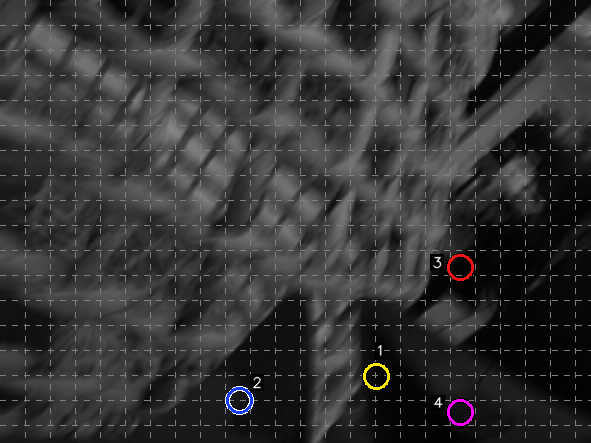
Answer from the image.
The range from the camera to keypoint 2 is 6.5 cm.
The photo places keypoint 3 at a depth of 98.3 cm.
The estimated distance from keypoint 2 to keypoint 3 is 96.1 cm.
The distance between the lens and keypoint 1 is 9.0 cm.
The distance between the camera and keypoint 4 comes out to 6.4 cm.
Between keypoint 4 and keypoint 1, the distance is 2.7 cm.
